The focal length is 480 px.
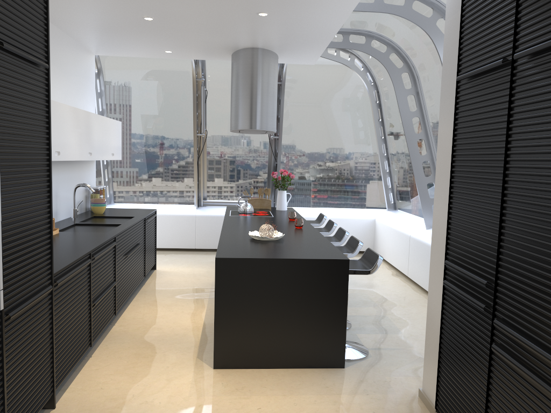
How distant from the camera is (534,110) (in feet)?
6.69

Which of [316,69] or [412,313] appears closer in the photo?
[412,313]

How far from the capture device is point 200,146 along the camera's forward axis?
8.05 m

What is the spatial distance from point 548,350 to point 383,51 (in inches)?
212

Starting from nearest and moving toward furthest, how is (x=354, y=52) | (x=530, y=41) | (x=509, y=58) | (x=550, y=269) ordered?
(x=550, y=269)
(x=530, y=41)
(x=509, y=58)
(x=354, y=52)

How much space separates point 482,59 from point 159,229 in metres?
6.33

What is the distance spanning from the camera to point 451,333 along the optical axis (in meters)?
2.80

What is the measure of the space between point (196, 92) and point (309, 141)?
205 cm

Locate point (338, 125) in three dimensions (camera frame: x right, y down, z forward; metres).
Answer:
(1.07, -1.37, 8.10)

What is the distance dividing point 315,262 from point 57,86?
11.3 feet

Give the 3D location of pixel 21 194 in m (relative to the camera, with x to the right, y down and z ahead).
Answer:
(-1.31, -0.06, 2.47)

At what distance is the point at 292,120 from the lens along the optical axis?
801 centimetres

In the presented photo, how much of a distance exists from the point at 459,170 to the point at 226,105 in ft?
18.5

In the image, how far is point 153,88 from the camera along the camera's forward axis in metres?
7.67

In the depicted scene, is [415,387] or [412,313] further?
[412,313]

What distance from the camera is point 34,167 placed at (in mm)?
2622

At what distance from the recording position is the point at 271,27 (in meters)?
4.78

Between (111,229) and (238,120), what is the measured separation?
2.05 m

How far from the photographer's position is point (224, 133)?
8016 millimetres

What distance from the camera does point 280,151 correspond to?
26.8ft

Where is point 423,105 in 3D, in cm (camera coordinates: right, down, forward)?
(193, -132, 620)

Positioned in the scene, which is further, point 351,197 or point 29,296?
point 351,197

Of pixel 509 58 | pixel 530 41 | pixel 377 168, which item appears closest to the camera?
pixel 530 41
